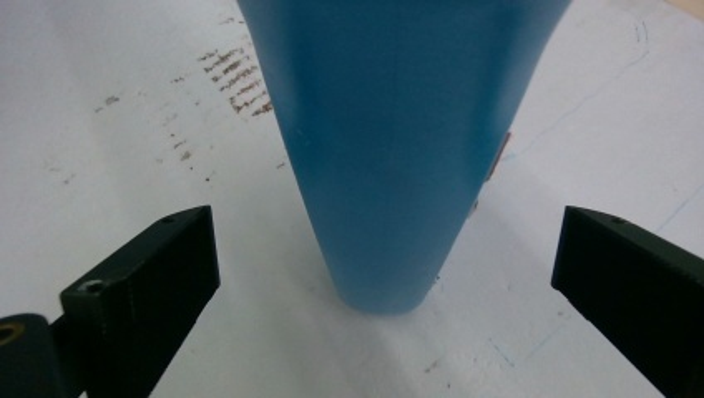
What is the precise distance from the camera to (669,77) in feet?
0.711

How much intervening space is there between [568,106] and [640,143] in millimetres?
41

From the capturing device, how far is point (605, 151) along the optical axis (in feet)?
0.643

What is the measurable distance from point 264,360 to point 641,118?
239mm

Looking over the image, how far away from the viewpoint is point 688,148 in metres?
0.194

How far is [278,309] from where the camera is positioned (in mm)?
168

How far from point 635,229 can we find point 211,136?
0.671ft

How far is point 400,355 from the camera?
0.156 metres

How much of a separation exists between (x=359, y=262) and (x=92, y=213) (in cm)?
17.6

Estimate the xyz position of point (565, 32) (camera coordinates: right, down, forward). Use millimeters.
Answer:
(142, -111, 238)

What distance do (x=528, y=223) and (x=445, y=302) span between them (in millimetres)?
60

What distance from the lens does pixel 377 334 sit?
6.32 inches

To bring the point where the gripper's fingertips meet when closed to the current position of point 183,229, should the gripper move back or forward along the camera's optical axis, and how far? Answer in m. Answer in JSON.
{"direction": "back", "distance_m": 0.033}

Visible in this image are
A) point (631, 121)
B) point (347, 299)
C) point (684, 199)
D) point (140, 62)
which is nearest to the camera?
point (347, 299)

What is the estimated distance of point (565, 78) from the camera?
22.1 centimetres

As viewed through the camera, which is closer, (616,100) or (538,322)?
(538,322)

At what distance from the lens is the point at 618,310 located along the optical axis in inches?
2.99

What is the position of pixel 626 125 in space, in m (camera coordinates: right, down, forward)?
(0.156, -0.042, 0.203)

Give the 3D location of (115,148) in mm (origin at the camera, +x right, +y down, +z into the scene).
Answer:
(-142, -30, 216)

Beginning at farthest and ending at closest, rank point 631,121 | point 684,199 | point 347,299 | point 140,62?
point 140,62 → point 631,121 → point 684,199 → point 347,299

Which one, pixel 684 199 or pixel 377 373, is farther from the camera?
pixel 684 199

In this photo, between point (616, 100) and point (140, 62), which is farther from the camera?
point (140, 62)

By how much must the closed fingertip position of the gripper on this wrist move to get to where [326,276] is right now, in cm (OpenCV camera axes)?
(-2.1, 3.1, 6.2)

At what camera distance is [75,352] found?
57 millimetres

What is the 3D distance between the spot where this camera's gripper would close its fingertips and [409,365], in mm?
79

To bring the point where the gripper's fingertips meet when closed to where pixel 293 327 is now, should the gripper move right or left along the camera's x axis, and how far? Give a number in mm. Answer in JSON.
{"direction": "left", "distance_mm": 35}

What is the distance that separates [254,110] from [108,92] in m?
0.104
